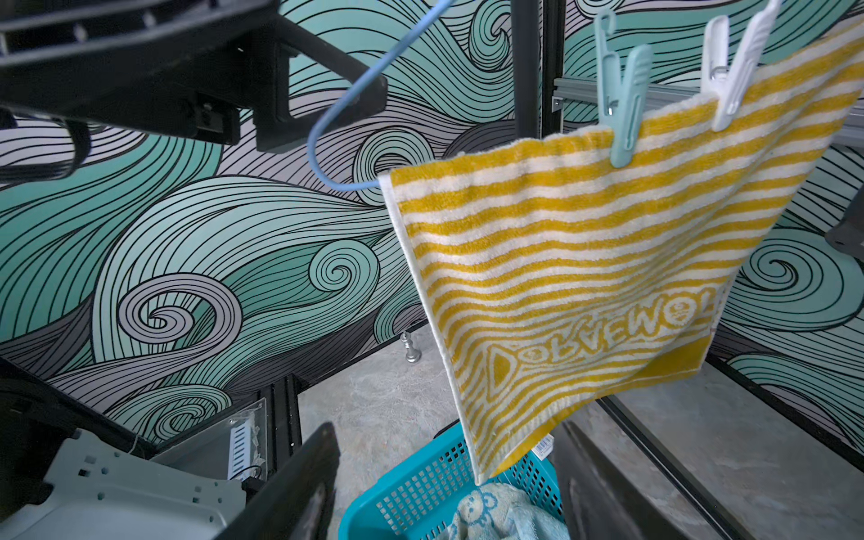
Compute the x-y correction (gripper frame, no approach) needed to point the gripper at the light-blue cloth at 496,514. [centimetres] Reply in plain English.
To center the light-blue cloth at 496,514 on the tool axis, the gripper moves 7 cm to the right and 37 cm down.
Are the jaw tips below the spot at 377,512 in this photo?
No.
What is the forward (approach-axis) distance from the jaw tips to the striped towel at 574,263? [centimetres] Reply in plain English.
The approach depth from the fingertips to the striped towel at 574,263 is about 12 cm.
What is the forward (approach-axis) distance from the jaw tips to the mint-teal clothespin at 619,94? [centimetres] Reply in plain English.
The approach depth from the fingertips to the mint-teal clothespin at 619,94 is about 12 cm.
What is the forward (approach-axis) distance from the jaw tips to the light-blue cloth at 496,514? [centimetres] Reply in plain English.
The approach depth from the fingertips to the light-blue cloth at 496,514 is about 16 cm.
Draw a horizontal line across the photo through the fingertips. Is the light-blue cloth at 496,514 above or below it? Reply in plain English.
In the photo, the light-blue cloth at 496,514 is below the fingertips.
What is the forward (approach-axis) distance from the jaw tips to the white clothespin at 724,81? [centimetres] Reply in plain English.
The approach depth from the fingertips to the white clothespin at 724,81 is about 14 cm.
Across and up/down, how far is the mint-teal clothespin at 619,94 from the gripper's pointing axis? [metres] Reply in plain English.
The in-plane displacement from the gripper axis to the mint-teal clothespin at 619,94 amounts to 0.09 m to the right and 0.09 m up.
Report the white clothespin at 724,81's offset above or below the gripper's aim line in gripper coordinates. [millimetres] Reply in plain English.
The TCP, moving up or down in gripper coordinates to center on the white clothespin at 724,81, needs to go 99 mm up.
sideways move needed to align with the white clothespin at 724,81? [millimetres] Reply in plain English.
The side-to-side move that centers the gripper on the white clothespin at 724,81 is 164 mm to the right.
